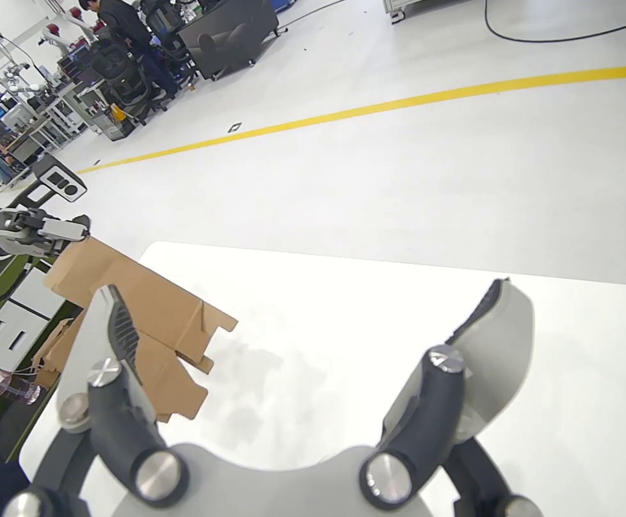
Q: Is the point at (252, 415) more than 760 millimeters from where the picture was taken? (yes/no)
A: no
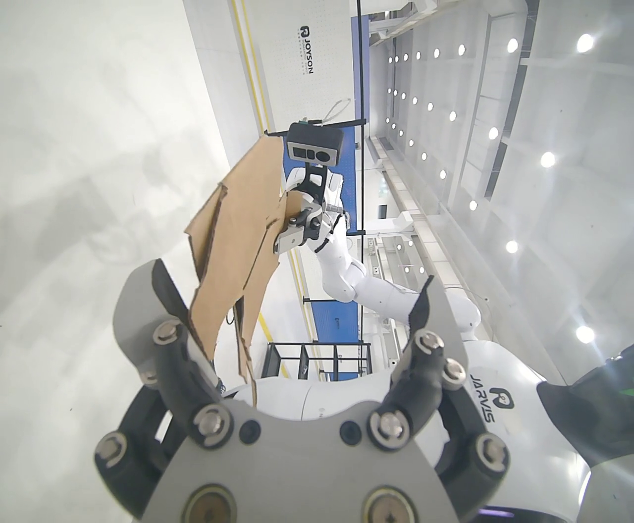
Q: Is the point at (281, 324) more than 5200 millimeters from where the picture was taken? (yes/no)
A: no
